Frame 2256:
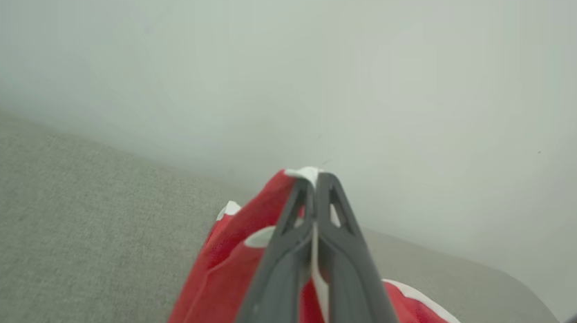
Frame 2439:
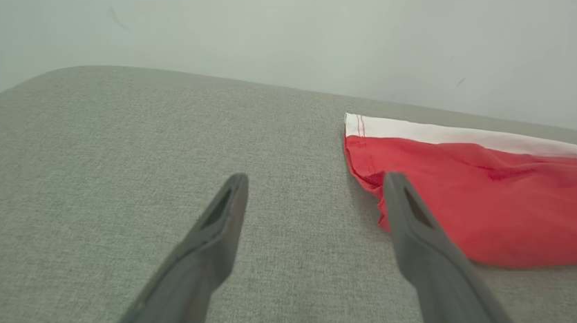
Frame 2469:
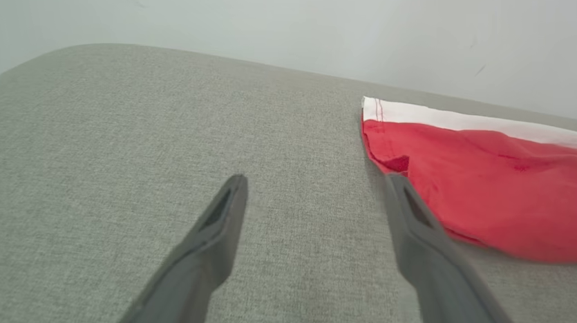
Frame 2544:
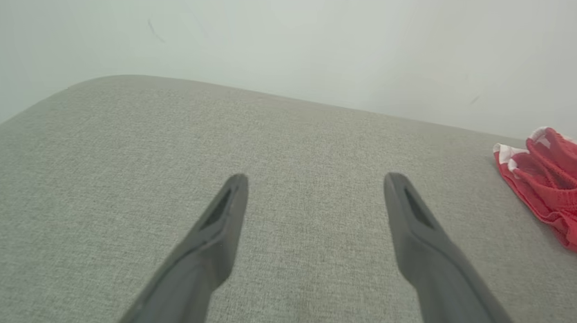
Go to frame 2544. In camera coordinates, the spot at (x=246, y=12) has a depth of 56.6 centimeters.
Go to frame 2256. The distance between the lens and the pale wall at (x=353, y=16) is 42.2 centimeters.
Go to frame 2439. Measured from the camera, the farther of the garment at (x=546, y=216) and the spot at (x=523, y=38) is the spot at (x=523, y=38).
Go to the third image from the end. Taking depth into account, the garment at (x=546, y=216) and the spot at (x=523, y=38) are 45.2 centimeters apart.
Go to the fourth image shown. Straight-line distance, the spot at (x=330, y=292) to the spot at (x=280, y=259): 4.0 centimeters.
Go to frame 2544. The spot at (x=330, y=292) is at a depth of 20.5 centimeters.
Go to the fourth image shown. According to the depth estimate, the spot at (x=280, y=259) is 22.2 centimeters from the camera.
